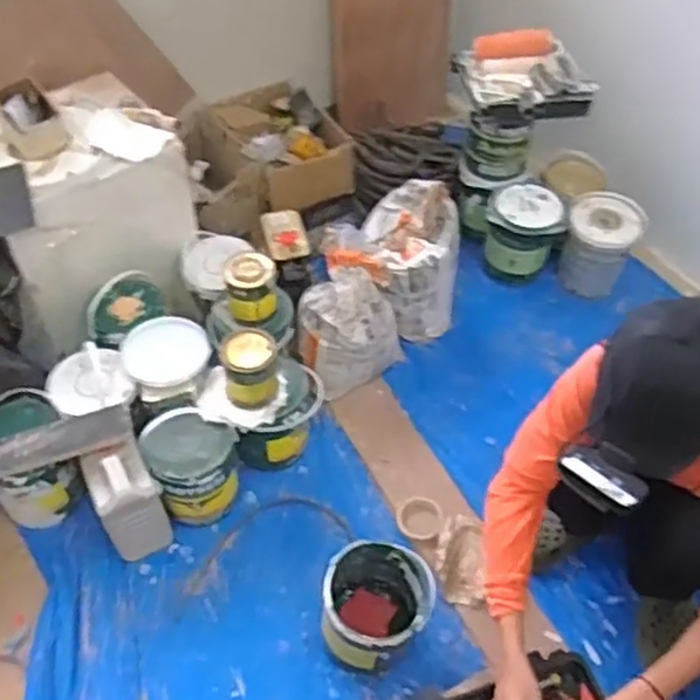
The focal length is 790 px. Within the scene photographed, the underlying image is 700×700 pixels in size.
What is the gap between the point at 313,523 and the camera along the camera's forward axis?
64.90 inches

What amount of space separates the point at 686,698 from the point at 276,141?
151.1cm

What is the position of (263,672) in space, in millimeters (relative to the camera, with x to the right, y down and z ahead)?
(-157, 589, 1467)

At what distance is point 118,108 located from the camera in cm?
168.2

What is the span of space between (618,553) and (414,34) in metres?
1.499

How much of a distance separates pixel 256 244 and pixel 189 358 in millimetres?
540

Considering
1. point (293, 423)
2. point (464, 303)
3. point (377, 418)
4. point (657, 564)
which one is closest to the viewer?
point (657, 564)

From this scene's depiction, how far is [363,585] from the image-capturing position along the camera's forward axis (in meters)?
1.501

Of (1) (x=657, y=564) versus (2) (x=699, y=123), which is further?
(2) (x=699, y=123)

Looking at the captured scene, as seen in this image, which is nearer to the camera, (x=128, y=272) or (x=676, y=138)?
(x=128, y=272)

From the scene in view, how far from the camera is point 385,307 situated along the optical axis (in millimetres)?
1723

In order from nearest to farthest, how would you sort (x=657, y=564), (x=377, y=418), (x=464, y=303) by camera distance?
(x=657, y=564)
(x=377, y=418)
(x=464, y=303)

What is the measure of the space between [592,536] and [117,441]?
36.51 inches

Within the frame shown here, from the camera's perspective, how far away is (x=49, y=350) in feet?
5.682

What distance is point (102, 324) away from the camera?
65.46 inches

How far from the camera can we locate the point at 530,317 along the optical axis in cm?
200.0

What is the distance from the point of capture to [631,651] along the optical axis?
58.11 inches

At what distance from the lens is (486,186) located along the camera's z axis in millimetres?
1988

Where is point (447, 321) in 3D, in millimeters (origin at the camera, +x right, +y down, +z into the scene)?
(241, -71, 1957)

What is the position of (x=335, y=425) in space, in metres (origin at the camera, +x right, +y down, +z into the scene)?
(-0.033, 0.171, 1.810)

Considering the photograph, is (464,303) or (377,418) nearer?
(377,418)

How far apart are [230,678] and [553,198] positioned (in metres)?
1.309

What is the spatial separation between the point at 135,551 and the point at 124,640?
0.168 m
